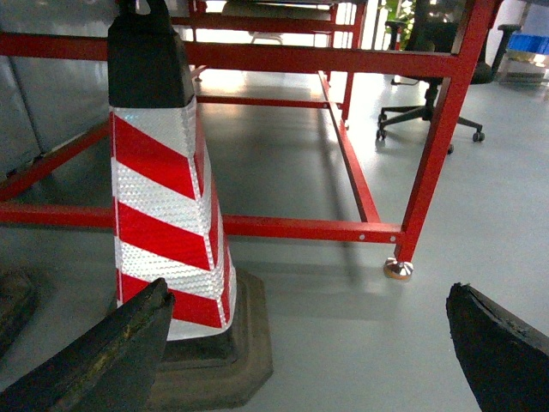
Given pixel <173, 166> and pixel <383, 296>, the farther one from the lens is pixel <383, 296>.
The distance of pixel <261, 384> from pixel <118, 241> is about 38 centimetres.
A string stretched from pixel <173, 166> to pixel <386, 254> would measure 73 centimetres.
